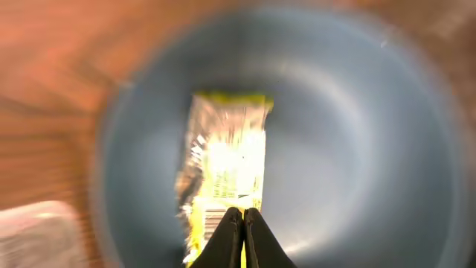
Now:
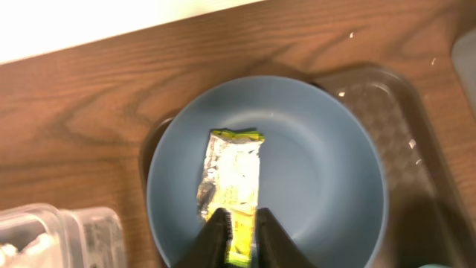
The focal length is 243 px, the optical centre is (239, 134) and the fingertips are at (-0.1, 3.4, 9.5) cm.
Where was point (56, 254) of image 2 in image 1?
out of view
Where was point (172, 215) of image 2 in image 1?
[142, 213]
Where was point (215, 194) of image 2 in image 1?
[202, 185]
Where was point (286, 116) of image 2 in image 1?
[307, 68]
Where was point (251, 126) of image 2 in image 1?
[253, 84]
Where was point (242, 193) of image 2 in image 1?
[242, 182]
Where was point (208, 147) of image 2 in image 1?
[190, 116]
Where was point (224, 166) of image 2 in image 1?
[214, 143]
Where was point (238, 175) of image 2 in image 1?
[235, 156]
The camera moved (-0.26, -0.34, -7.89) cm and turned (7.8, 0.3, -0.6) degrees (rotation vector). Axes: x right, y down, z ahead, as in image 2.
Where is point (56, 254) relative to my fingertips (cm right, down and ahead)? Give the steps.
Same point in image 1: out of view, so can't triangulate
Depth: about 23.7 cm
Right of the camera: about -18.2 cm
Down from the camera: about 11.9 cm
Offset = (right, down, depth) - fingertips = (-18.2, 11.9, 23.7) - (-0.1, 3.4, 9.5) = (-18.1, 8.5, 14.2) cm
Between the fingers? no
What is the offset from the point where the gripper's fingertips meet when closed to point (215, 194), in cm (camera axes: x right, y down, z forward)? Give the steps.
Same point in image 1: (202, 185)
Lens distortion: small
Corrected for the turn = (202, 185) rotated by (-7.8, -0.3, 0.6) degrees = (198, 220)
Parallax in y = 220 - 194 = 26 px
Pixels from centre = 220 - 134 = 86 px
Depth = (focal length * move down - pixels from centre * move ahead) / parallax = (243 * (-0.34) - 86 * (-7.89)) / 26 = (-82.62 - (-678.54)) / 26 = 595.92 / 26 = 22.9 cm
Right of the camera = (x - centre x) * depth / focal length = (215 - 239) * 22.9 / 243 = -2.3 cm
Down from the camera = (y - centre y) * depth / focal length = (194 - 134) * 22.9 / 243 = 5.7 cm
Offset = (right, down, depth) - fingertips = (-2.3, 5.7, 22.9) - (-0.1, 3.4, 9.5) = (-2.2, 2.3, 13.4) cm
Between the fingers? no
